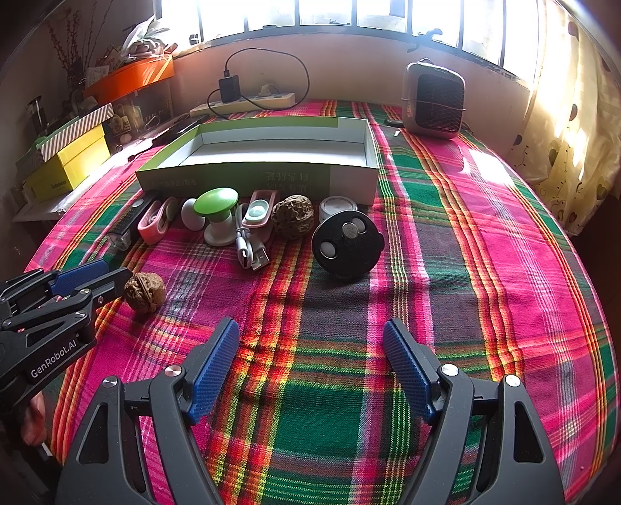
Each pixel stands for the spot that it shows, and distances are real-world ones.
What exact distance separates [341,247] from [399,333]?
6.3 cm

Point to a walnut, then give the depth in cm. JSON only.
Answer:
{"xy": [144, 291], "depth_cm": 11.4}

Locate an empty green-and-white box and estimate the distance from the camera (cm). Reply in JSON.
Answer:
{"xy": [256, 177], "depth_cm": 18.6}

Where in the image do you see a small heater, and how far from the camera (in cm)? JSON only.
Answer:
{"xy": [433, 98], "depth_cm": 27.9}

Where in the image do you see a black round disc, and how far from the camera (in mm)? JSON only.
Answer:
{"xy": [346, 242], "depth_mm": 141}

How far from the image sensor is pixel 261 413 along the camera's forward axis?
0.093 metres

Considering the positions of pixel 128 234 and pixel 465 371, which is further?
pixel 128 234

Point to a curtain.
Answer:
(566, 116)

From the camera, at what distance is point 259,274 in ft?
0.482

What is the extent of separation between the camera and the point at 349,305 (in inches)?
5.17

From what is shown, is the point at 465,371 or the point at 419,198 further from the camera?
the point at 419,198

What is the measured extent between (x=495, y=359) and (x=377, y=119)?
0.440 metres

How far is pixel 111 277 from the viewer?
12.0 centimetres

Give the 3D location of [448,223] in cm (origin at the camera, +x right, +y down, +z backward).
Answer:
(11.9, -3.2, -17.8)

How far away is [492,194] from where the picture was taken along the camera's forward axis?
8.55 inches

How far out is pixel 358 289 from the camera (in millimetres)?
135

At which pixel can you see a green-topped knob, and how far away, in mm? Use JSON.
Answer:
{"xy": [215, 202], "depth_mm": 151}

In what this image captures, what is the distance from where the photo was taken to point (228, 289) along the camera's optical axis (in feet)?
0.459

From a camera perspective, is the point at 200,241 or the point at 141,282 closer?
the point at 141,282

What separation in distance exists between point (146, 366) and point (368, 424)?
0.121m

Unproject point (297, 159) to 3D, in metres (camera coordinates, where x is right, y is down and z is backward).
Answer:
(-0.012, -0.114, -0.251)

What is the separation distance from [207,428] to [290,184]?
177 mm

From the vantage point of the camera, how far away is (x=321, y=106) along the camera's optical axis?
45.3 cm
